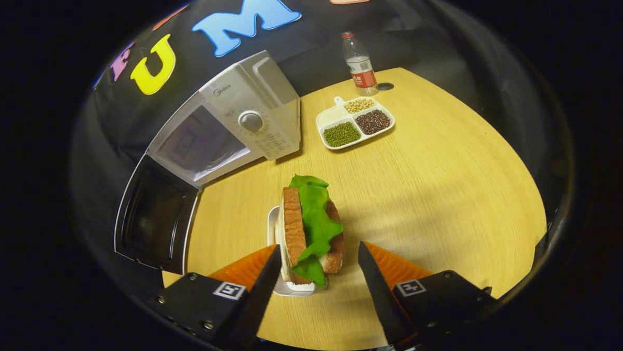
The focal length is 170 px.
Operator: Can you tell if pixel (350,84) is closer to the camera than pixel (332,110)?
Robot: No.
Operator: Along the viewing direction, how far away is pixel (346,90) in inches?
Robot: 18.2 inches.
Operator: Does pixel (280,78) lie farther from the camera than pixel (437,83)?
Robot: No.
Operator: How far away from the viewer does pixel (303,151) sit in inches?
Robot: 14.9 inches.
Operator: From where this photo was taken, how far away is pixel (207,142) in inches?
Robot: 14.9 inches.
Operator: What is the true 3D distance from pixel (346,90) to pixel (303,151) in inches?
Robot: 11.4 inches.
